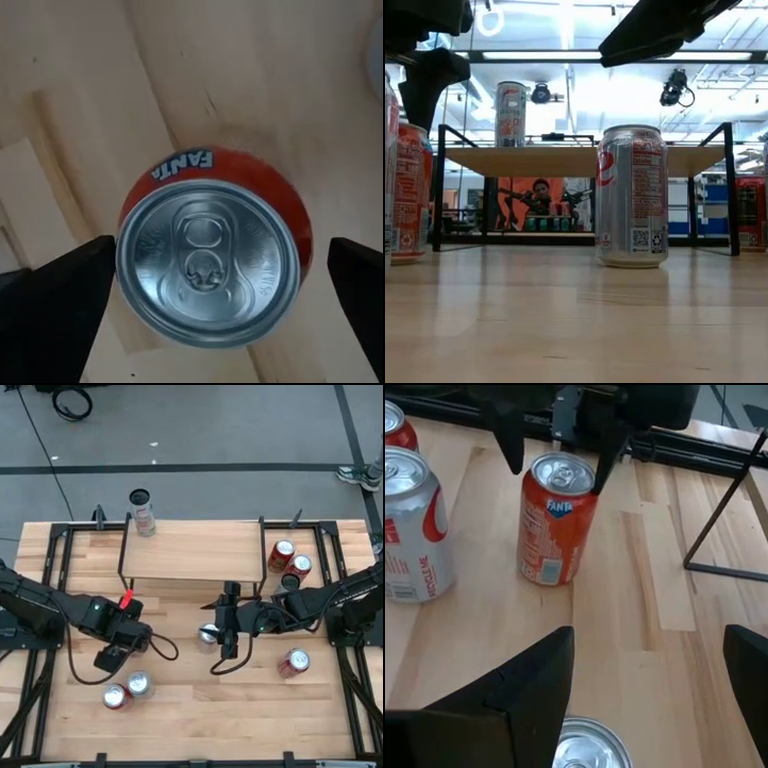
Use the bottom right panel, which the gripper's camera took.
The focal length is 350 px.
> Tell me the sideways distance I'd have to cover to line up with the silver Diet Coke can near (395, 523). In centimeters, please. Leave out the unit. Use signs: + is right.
-16.3
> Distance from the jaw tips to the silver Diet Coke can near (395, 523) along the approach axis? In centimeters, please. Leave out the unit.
13.3
